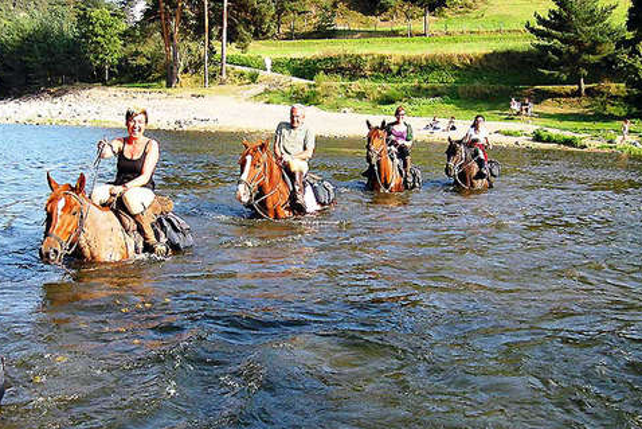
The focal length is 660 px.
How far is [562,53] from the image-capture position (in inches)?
1819

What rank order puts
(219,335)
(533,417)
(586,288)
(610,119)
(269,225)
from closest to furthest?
(533,417) < (219,335) < (586,288) < (269,225) < (610,119)

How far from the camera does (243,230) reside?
42.1 ft

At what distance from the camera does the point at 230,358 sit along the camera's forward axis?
6.67m

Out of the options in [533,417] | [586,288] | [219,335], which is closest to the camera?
[533,417]

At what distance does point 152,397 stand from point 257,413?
97 centimetres

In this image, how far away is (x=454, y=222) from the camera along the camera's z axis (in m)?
14.0

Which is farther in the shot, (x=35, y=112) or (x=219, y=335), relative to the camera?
(x=35, y=112)

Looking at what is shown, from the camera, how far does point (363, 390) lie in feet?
19.6

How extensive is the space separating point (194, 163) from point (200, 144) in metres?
6.77

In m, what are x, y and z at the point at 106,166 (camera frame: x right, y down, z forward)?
(-7.76, -1.74, 24.13)

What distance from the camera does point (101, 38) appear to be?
65.5 m

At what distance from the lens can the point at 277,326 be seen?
7.63 m

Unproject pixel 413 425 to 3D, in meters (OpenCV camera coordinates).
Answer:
(0.75, 1.71, 5.34)

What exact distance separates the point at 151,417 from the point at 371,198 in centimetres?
1196

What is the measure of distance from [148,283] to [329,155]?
59.9 ft

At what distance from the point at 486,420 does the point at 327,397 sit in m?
1.38

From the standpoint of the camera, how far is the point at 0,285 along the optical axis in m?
8.96

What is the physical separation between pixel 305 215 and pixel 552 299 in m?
6.47

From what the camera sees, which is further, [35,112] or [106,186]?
[35,112]

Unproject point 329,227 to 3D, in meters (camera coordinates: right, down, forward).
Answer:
(0.17, 0.27, 13.25)

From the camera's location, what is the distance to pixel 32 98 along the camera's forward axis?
6095cm

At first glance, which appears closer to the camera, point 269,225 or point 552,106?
point 269,225
